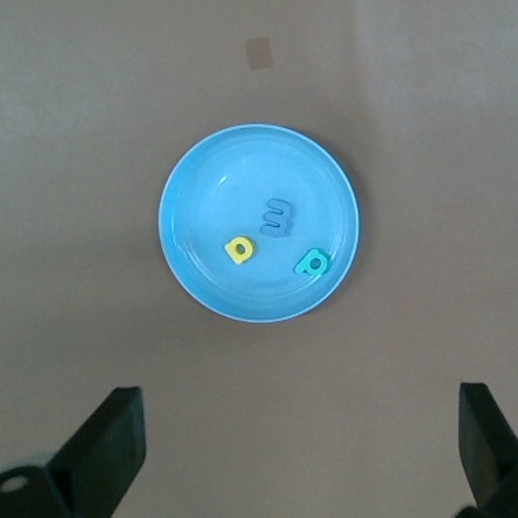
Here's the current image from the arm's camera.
Horizontal and vertical move so the jaws point at the blue plate located at column 261, row 183?
68 mm to the left and 39 mm up
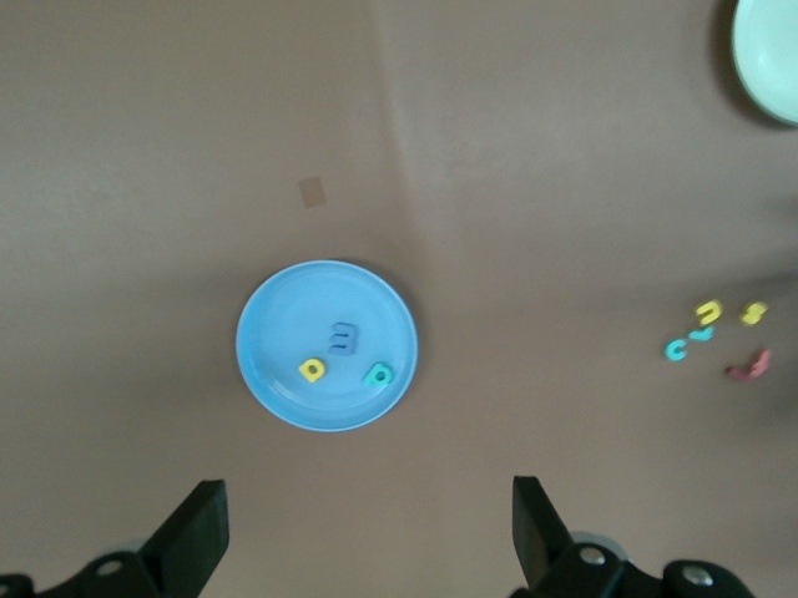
Horizontal and vertical move so the jaws point at the blue plate located at column 331, row 312?
71 mm to the left and 20 mm up
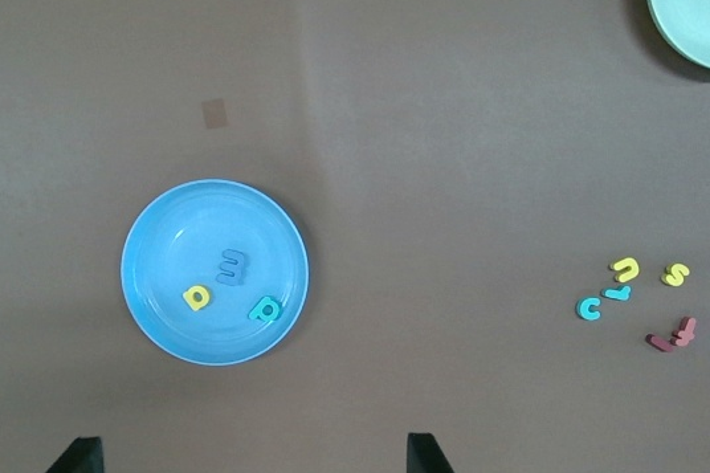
Horizontal and vertical move so the jaws point at the blue plate located at column 213, row 259?
73 mm to the left and 19 mm up
